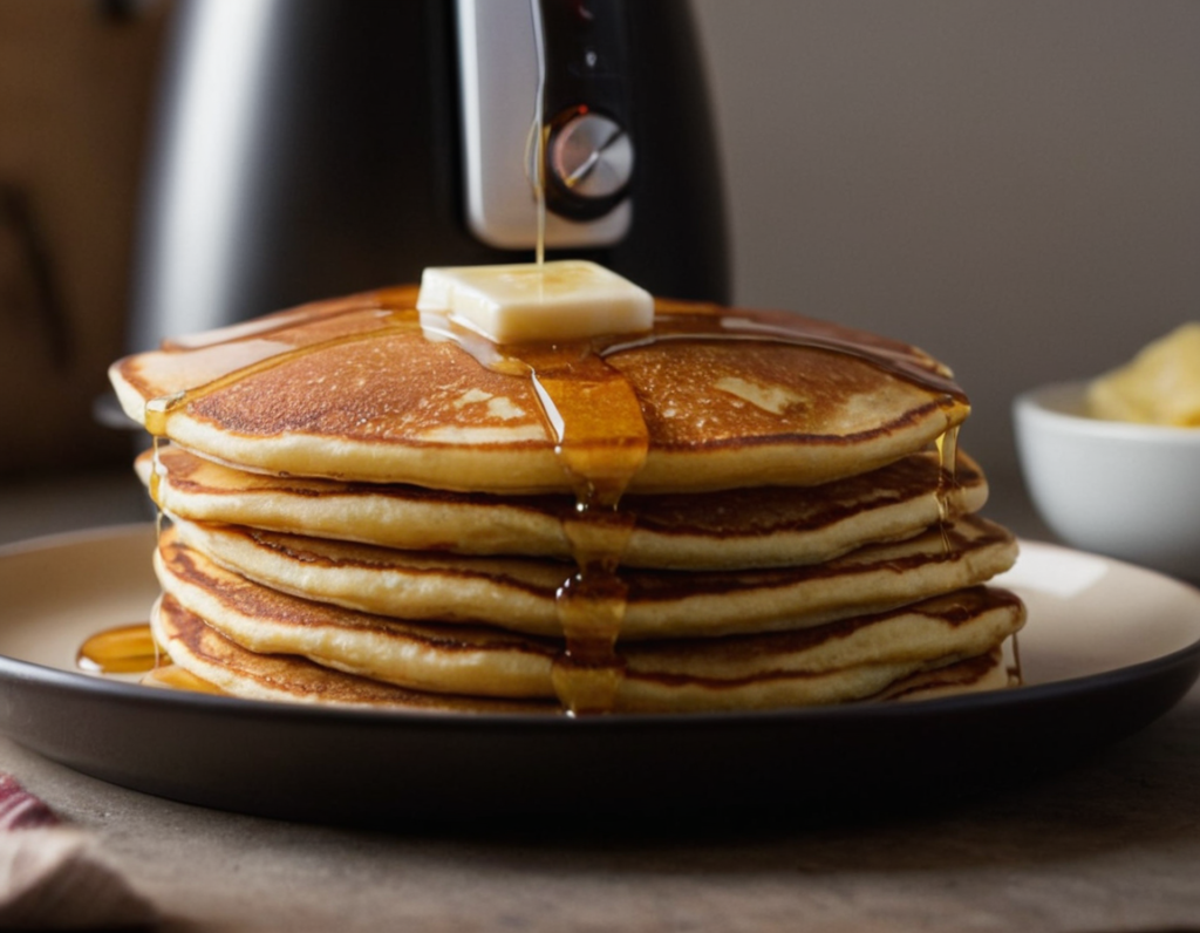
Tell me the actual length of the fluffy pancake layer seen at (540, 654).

about 12.7 centimetres

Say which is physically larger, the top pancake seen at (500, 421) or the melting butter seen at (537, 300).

the top pancake

